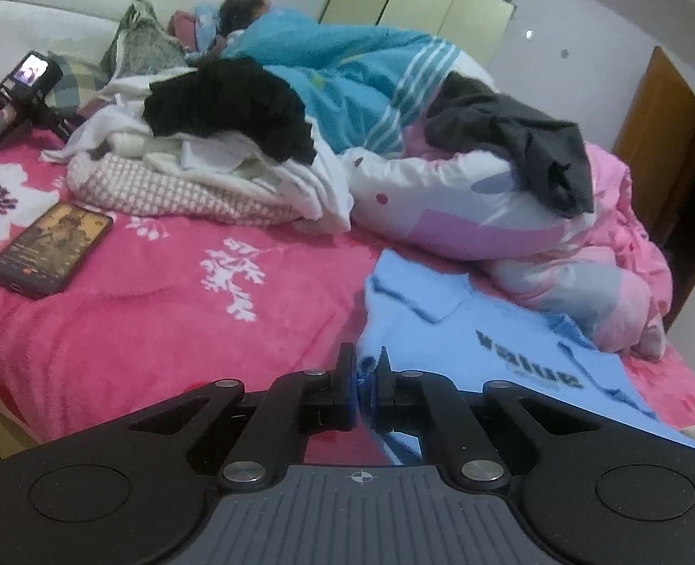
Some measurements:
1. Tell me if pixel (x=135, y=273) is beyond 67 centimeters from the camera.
No
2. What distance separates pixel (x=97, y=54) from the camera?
About 73.0 centimeters
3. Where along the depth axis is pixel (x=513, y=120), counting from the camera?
About 63.2 centimeters
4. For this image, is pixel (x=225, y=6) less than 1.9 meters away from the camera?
Yes
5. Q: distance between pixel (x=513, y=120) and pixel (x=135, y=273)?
About 63.7 centimeters
